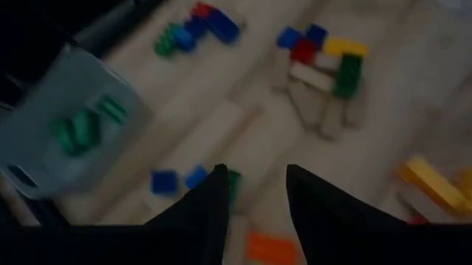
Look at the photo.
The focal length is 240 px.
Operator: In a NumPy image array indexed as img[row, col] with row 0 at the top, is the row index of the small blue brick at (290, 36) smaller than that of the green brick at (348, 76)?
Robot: yes
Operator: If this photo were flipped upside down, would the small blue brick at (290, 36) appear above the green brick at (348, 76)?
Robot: no
